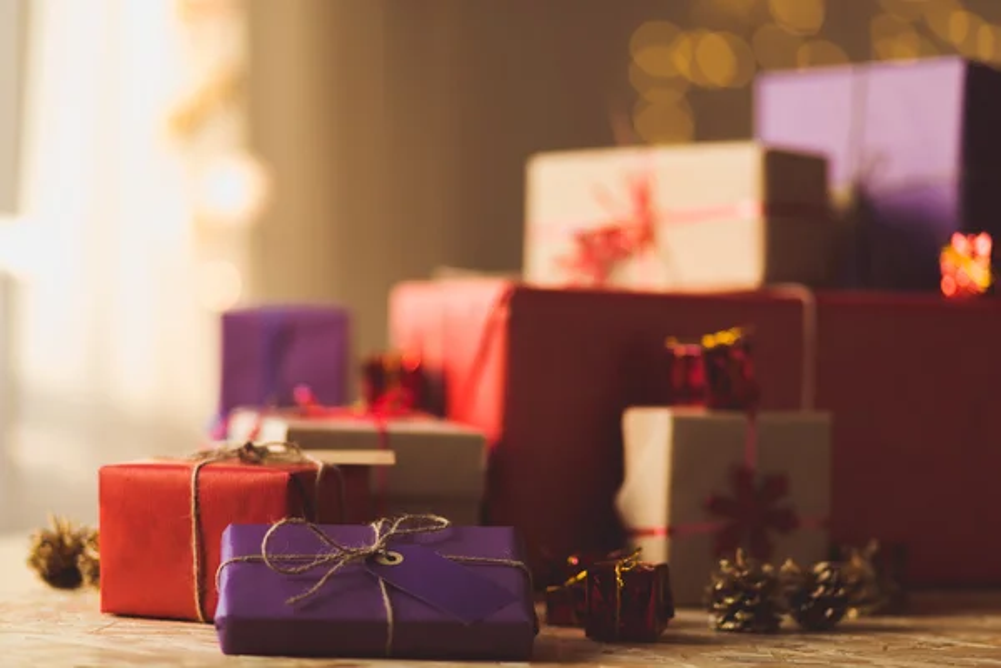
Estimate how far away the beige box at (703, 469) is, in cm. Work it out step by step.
Opposite edges: (615, 500), (831, 500)
Physical size ~ 12.2 cm
Size in the image = 831 - 615 = 216 px
Focal length ~ 4100 px
Distance from the camera = focal length * physical size / size in the image = 4100 * 12.2 / 216 = 231.6 cm
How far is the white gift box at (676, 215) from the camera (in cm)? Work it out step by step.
Opposite edges: (525, 215), (830, 215)
Physical size ~ 18.2 cm
Size in the image = 830 - 525 = 305 px
Distance from the camera = focal length * physical size / size in the image = 4100 * 18.2 / 305 = 244.7 cm
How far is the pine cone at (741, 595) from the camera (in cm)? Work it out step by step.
Opposite edges: (741, 548), (741, 632)
Physical size ~ 4.5 cm
Size in the image = 632 - 548 = 84 px
Distance from the camera = focal length * physical size / size in the image = 4100 * 4.5 / 84 = 219.6 cm
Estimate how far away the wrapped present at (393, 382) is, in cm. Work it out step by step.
Opposite edges: (362, 379), (425, 379)
Physical size ~ 3.9 cm
Size in the image = 425 - 362 = 63 px
Distance from the camera = focal length * physical size / size in the image = 4100 * 3.9 / 63 = 253.8 cm
